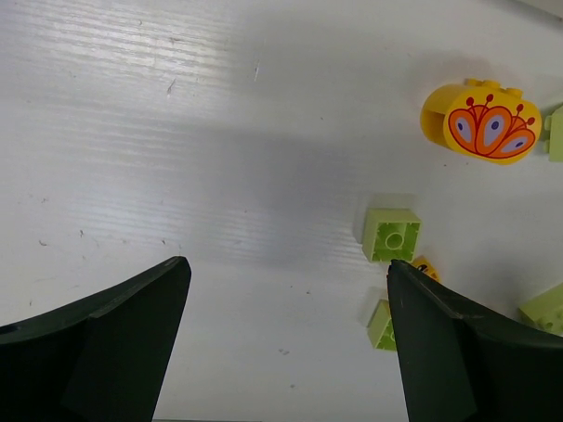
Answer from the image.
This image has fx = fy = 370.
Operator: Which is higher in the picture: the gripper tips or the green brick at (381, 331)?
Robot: the gripper tips
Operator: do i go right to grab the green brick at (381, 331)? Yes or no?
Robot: yes
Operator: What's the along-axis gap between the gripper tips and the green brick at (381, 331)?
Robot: about 0.032 m
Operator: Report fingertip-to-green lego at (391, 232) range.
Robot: about 0.114 m
